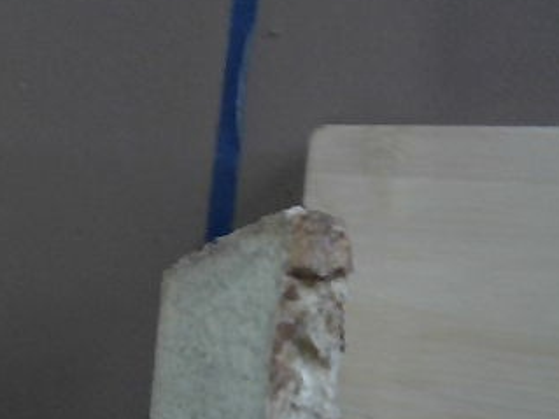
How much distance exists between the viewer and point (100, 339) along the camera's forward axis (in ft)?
0.954

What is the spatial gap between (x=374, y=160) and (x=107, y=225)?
0.103m

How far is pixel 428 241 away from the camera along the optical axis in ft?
0.811

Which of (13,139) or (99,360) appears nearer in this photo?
(99,360)

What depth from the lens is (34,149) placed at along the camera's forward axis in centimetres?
31.3

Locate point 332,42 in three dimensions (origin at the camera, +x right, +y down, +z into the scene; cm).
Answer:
(1.7, -5.5, 27.6)

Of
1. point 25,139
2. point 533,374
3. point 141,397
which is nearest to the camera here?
point 533,374

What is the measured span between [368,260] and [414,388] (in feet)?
0.135

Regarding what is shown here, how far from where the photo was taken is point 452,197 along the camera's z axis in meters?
0.247

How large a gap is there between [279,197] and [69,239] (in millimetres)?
86

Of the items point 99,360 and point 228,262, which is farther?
point 99,360

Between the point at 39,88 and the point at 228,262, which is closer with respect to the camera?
the point at 228,262

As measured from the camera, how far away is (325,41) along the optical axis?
0.277 metres

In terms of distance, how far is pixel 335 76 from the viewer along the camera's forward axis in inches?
10.78

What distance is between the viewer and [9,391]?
302 millimetres

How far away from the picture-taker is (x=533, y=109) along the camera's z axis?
9.81 inches

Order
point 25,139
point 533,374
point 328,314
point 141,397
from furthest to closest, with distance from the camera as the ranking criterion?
point 25,139, point 141,397, point 533,374, point 328,314

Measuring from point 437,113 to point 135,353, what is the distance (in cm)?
13.2

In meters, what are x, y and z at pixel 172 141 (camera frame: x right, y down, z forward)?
(-0.039, -0.025, 0.292)

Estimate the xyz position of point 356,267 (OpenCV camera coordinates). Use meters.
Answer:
(0.024, 0.018, 0.254)

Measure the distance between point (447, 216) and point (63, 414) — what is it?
15.6cm

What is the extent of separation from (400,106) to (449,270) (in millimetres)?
56

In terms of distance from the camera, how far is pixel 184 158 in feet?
0.950
